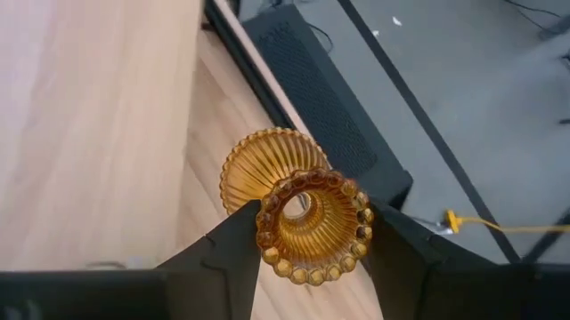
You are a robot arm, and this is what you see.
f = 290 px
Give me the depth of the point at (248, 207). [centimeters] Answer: 9.3 centimeters
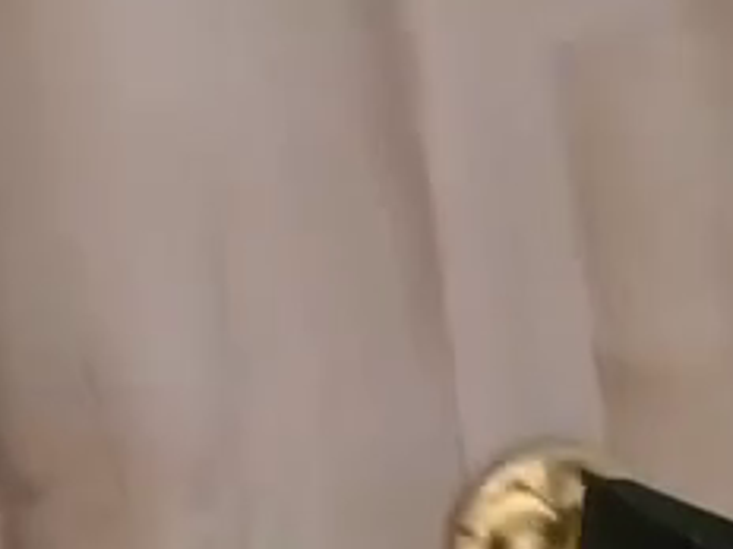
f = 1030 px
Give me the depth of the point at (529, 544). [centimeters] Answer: 30.9 centimeters
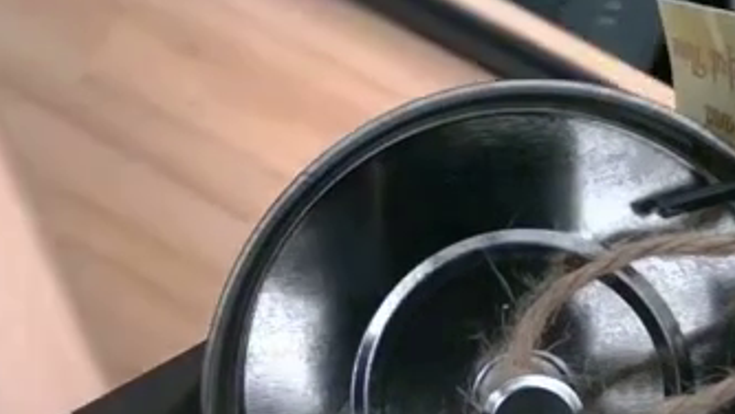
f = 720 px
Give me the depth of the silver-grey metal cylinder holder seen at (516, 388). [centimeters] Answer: 7.4 centimeters
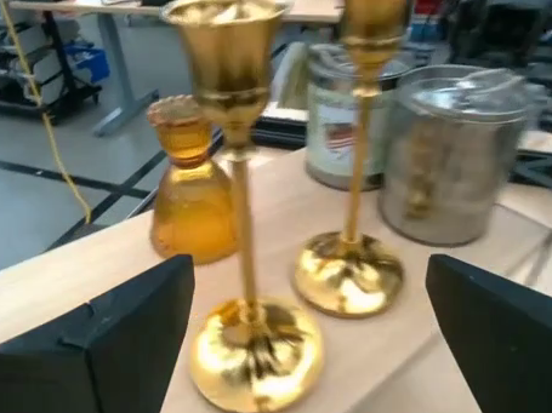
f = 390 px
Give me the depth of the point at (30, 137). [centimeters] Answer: 256.6 centimeters
